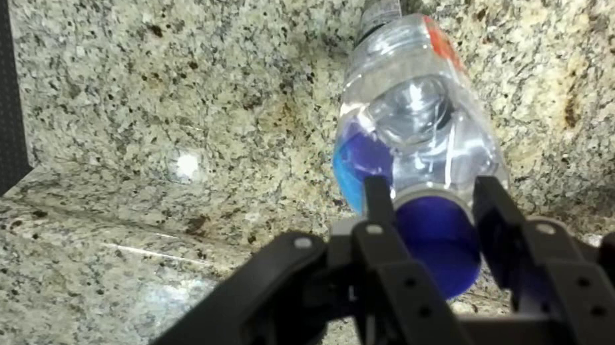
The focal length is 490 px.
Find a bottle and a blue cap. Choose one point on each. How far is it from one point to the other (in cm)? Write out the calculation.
Bottle: pixel (415, 138), depth ≈ 18.9 cm
Blue cap: pixel (436, 230), depth ≈ 15.4 cm
Offset in the image plane ≈ 3.1 cm
Depth offset = 18.9 − 15.4 = 3.5 cm
Straight-line distance = √(offset in the image plane² + depth offset²) = √(3.1² + 3.5²) = 4.7 cm
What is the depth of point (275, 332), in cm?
10.5
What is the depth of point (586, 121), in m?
0.450
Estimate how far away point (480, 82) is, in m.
0.436
